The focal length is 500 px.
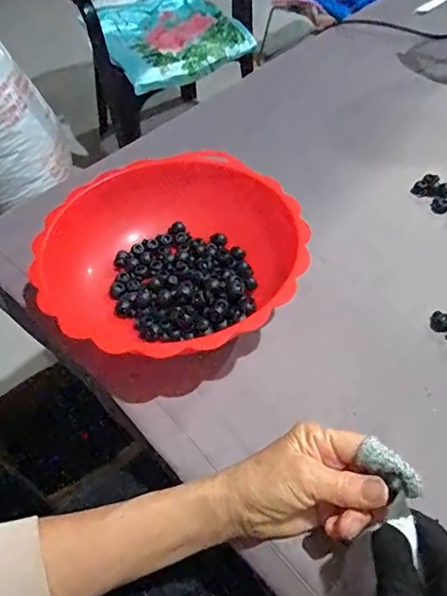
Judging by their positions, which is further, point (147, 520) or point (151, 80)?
point (151, 80)

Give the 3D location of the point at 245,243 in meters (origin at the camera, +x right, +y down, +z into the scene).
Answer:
(0.022, -0.056, 0.513)

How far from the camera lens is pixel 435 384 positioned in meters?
0.427

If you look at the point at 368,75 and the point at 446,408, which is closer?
the point at 446,408

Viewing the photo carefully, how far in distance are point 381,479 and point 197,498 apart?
4.71 inches

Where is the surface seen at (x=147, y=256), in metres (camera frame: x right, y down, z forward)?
(-0.080, -0.044, 0.520)

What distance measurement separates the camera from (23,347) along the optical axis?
134.1 centimetres

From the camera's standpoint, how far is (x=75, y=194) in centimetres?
50.0

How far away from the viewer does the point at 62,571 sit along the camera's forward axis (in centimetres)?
32.1

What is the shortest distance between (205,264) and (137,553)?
26.5cm

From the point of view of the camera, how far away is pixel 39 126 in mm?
1221

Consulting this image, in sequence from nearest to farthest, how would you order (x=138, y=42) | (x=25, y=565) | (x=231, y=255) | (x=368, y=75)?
1. (x=25, y=565)
2. (x=231, y=255)
3. (x=368, y=75)
4. (x=138, y=42)

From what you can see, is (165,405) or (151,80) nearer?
(165,405)

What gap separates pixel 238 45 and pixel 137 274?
3.479ft

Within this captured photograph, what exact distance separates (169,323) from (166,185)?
161mm

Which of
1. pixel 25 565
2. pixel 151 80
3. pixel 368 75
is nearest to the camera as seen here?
pixel 25 565

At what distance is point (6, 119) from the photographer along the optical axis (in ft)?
3.755

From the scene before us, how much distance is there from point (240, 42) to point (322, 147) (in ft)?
2.124

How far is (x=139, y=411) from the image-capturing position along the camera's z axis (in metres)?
0.422

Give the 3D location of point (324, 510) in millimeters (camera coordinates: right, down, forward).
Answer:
(70, 146, 350)

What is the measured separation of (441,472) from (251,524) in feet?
0.526

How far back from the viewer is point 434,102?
0.756 m

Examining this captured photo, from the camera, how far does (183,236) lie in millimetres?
535
